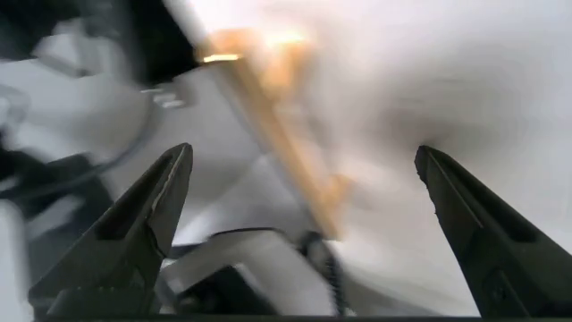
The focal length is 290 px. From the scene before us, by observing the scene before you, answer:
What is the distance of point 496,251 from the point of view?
0.081 m

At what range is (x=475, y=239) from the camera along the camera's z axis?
9.0cm
